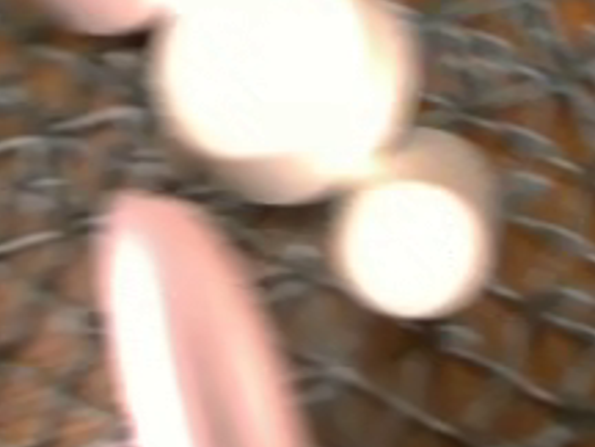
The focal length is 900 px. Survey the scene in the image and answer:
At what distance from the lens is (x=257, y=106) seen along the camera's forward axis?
38.0cm

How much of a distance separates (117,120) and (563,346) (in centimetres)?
25.7

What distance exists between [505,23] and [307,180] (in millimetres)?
169

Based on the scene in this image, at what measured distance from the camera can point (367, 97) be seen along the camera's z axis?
0.378 meters

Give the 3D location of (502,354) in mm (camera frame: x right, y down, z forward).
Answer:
(103, 65, 463)

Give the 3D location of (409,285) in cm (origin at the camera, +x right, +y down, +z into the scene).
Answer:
(4.4, 2.4, 36.3)

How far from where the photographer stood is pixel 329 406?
0.454 metres

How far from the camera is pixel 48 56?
47.2 centimetres

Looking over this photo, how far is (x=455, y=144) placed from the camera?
1.385 ft

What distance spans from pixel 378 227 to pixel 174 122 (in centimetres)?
10.5

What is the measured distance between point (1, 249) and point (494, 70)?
0.276 metres

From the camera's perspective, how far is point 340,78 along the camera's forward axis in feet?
1.214

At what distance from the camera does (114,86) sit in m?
0.469

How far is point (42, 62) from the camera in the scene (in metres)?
0.473

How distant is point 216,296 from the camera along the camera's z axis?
27.9 centimetres

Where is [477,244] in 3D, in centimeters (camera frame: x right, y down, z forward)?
(7.1, 0.7, 35.9)
